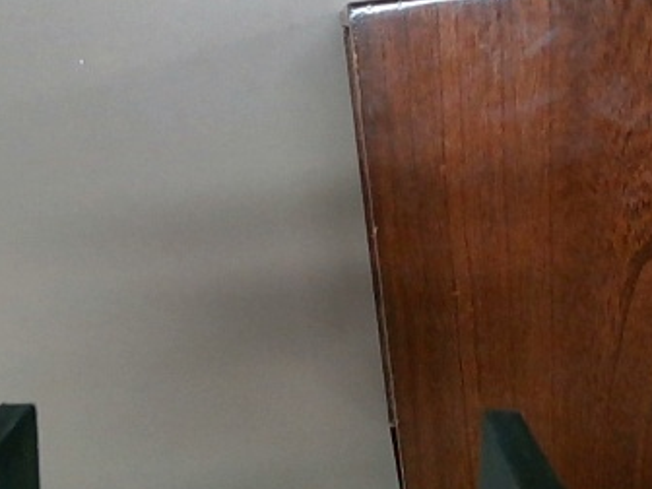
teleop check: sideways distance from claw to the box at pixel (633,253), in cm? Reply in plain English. The arm's lateral step to align the jaws with the box at pixel (633,253) is 17.3 centimeters to the right.
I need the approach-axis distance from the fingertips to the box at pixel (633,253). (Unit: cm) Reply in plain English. The gripper's remaining advance to be level with the box at pixel (633,253) is 21.3 centimeters.
